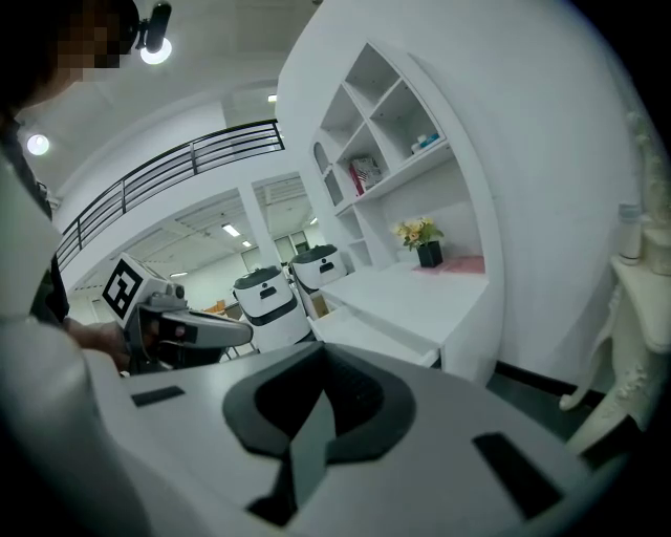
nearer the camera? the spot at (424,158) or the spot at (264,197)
the spot at (424,158)

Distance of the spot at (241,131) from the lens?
about 2.0 meters

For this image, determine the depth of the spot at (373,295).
about 0.8 meters

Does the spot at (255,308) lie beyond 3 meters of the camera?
no

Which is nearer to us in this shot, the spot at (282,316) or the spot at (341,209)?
the spot at (341,209)

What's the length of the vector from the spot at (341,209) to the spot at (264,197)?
about 2.5 meters

